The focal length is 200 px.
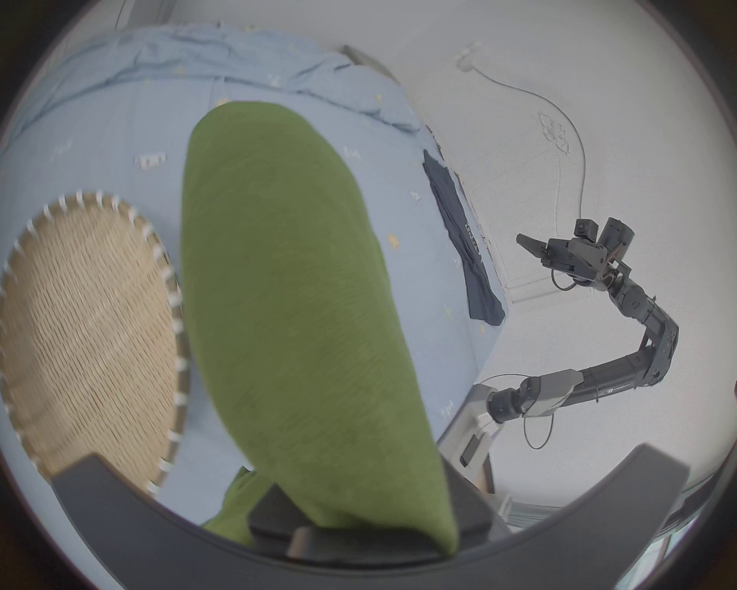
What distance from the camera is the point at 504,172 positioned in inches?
29.06

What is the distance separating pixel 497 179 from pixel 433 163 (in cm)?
34.5

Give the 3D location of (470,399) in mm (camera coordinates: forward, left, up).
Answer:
(448, -267, -271)

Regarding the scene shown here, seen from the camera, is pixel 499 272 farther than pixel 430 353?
Yes

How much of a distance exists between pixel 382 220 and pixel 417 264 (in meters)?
0.128

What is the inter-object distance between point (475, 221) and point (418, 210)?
53.3 centimetres

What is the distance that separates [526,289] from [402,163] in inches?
31.88

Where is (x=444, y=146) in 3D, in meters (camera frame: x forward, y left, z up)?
(0.901, -0.420, 0.825)

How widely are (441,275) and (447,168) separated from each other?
661 millimetres

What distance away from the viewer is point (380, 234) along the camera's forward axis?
15.76 inches

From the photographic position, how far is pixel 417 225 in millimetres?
507

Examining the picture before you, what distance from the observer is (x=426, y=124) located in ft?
3.011

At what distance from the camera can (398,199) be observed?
48.2 cm

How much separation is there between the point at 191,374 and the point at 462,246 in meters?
0.759

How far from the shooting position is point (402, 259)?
16.73 inches

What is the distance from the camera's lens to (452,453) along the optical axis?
34.4cm

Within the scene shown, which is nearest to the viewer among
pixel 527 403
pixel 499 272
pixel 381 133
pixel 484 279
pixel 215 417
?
pixel 215 417

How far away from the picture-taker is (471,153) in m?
0.817

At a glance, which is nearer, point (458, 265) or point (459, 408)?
point (459, 408)

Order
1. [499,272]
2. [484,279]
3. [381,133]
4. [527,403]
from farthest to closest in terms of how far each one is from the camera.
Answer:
[499,272] > [484,279] > [381,133] > [527,403]

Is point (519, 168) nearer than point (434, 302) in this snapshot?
No

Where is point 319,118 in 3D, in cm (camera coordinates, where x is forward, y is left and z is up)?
(37.8, 11.8, 42.9)

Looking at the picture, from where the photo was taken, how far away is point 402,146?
1.999 feet
